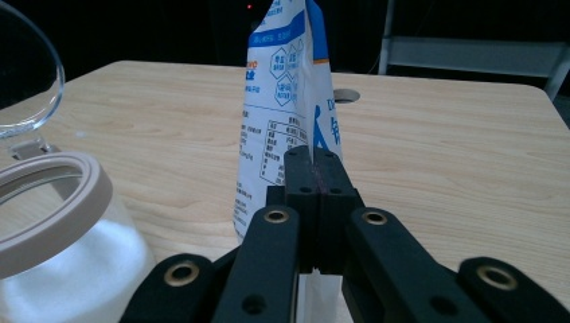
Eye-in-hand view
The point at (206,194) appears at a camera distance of 28 cm.
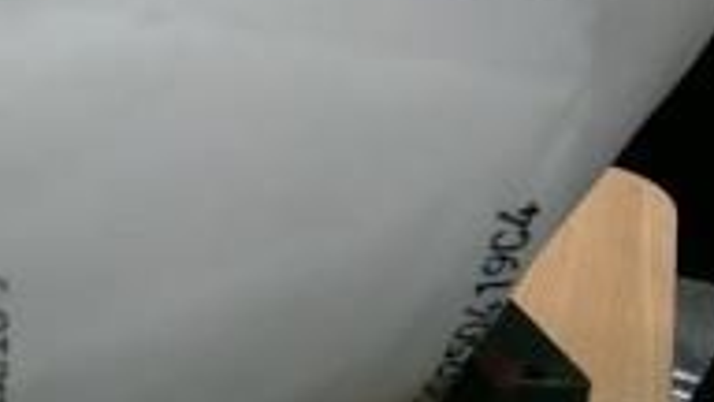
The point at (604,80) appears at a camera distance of 7 cm.
